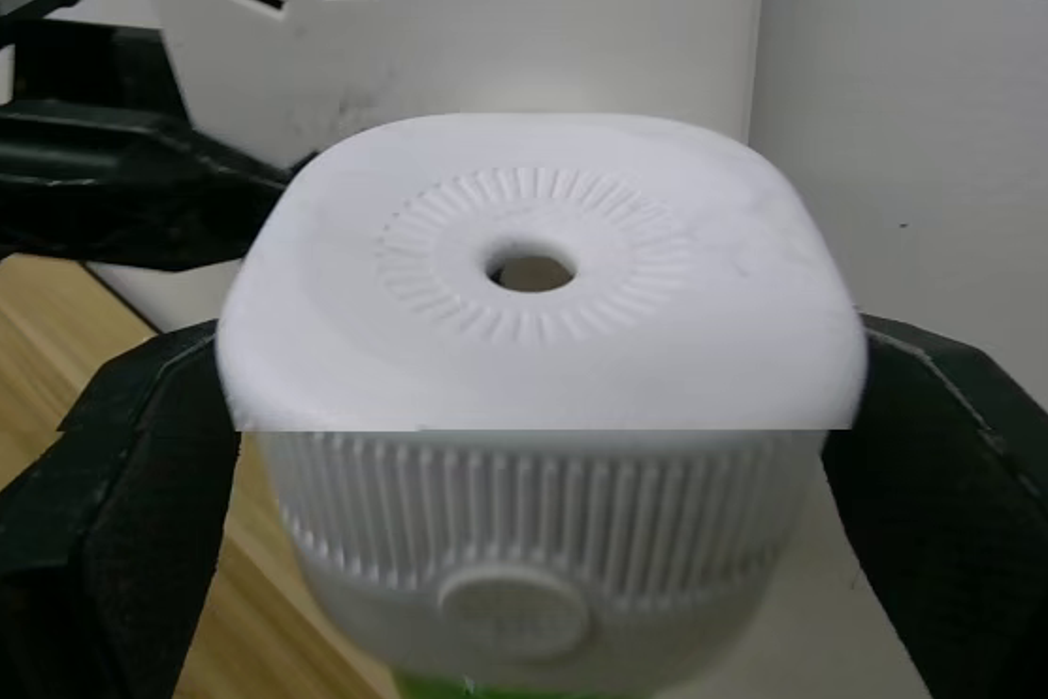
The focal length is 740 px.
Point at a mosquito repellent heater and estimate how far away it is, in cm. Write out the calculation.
Position in the image: (541, 357)
Edges: (236, 419), (856, 399)
Span in pixels = sqrt((856 - 236)^2 + (419 - 399)^2) = 620 px
True span: about 5.6 cm
Distance = focal length * true span / span in pixels = 740 * 5.6 / 620 = 6.7 cm
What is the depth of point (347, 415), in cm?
6.2
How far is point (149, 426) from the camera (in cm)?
6.9
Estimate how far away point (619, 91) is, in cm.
10.9
